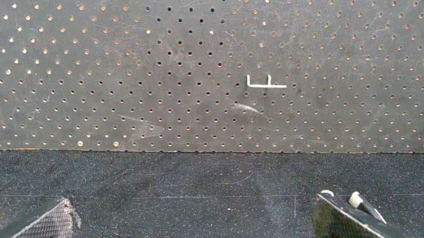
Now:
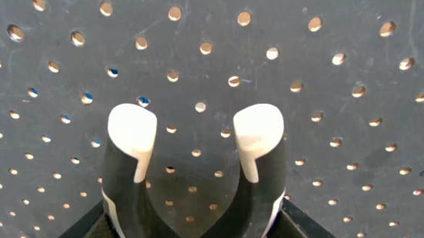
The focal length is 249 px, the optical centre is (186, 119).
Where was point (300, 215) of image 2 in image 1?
on the gripper
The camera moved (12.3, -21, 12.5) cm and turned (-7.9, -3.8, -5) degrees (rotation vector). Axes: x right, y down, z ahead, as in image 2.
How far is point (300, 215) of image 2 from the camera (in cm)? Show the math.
In image 1: it moves with the camera, so can't triangulate
Depth by eye ≈ 8.2 cm
